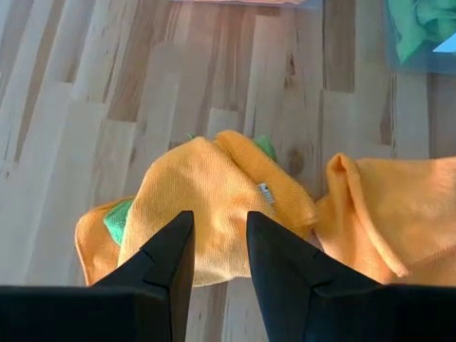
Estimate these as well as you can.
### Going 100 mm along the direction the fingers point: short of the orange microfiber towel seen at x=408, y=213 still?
yes

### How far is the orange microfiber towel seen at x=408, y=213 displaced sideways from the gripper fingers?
right by 213 mm

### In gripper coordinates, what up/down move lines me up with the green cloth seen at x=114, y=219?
down by 103 mm

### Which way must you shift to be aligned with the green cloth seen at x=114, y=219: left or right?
left

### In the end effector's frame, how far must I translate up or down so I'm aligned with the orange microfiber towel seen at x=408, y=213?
down by 94 mm

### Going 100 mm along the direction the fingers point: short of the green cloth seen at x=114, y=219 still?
yes

